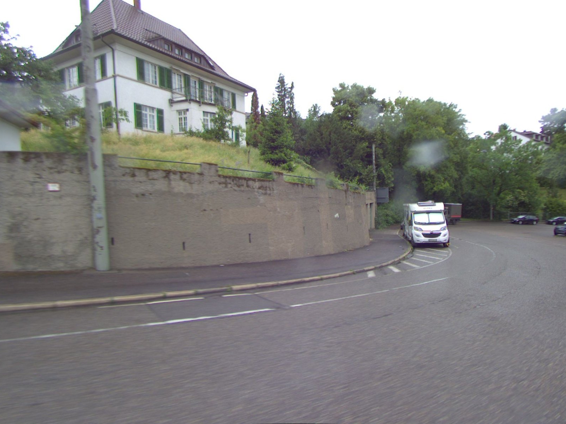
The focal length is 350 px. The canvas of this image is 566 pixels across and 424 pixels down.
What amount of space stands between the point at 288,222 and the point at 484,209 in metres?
60.1

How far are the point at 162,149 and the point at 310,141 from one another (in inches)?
1135

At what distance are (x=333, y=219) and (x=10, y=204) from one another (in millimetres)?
12027

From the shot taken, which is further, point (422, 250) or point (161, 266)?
point (422, 250)

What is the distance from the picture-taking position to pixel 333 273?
34.7 ft

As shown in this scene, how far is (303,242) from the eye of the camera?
1451 centimetres

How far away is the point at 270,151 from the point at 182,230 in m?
11.1

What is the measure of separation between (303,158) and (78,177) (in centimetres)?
3156

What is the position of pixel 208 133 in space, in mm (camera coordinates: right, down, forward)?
(-4722, -4827, 22627)

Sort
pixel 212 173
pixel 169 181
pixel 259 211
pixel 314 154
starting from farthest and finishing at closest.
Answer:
1. pixel 314 154
2. pixel 259 211
3. pixel 212 173
4. pixel 169 181

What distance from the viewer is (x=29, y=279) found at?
26.4ft

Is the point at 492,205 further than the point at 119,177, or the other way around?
the point at 492,205

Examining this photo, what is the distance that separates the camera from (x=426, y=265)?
11.8m

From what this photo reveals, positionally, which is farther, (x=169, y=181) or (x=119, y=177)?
(x=169, y=181)

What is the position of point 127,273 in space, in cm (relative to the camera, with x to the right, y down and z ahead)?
(-393, 150, 902)

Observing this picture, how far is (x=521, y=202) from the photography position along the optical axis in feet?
209

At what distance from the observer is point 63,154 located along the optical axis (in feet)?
31.0

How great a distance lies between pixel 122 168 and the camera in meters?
10.1

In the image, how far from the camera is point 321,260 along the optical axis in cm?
1231

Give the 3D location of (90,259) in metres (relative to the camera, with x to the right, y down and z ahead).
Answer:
(-5.16, 1.22, 9.62)

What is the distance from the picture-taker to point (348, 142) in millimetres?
42408

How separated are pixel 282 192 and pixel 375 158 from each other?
33.6 m

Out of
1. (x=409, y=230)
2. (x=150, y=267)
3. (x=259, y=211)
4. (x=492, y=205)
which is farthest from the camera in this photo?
(x=492, y=205)
